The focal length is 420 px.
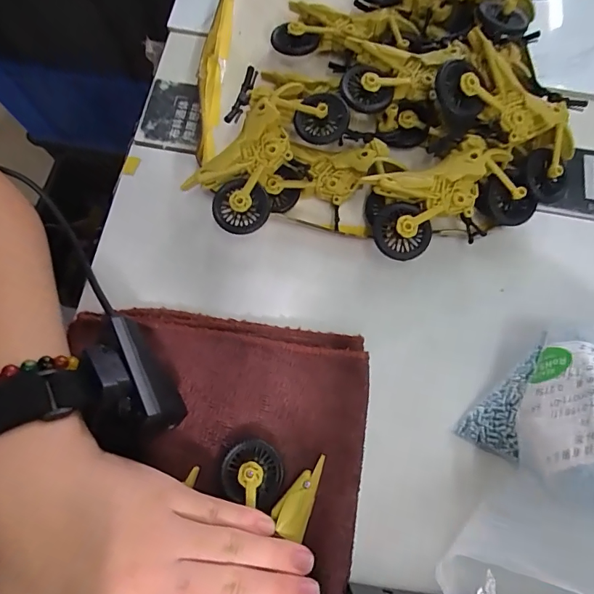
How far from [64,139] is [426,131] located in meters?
0.815

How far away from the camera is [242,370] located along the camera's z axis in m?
0.268

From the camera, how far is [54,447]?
19.9 centimetres

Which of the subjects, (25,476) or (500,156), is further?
(500,156)

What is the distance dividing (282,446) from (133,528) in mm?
92

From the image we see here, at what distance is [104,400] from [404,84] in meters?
0.280

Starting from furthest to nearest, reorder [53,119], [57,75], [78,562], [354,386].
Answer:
[53,119], [57,75], [354,386], [78,562]

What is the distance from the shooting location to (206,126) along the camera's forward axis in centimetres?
31.6

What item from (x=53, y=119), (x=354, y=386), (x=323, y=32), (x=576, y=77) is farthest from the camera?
(x=53, y=119)

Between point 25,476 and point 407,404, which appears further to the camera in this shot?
point 407,404

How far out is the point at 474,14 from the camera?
0.322 meters

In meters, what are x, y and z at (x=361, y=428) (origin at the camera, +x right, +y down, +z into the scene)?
(0.040, 0.082, 0.259)

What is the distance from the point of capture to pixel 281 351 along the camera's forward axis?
10.64 inches

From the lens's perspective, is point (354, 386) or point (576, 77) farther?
point (576, 77)

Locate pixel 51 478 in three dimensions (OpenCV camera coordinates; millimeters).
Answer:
(-114, 85, 194)

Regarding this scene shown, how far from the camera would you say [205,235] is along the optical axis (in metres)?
0.298

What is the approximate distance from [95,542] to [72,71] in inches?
30.16

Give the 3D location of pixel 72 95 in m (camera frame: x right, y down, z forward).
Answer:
(-0.405, -0.364, 0.751)

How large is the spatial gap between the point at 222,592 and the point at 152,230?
0.224 meters

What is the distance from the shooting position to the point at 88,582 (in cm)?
18.8

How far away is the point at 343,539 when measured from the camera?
236mm

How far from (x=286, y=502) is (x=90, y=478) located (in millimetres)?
103

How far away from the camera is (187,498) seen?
8.73 inches
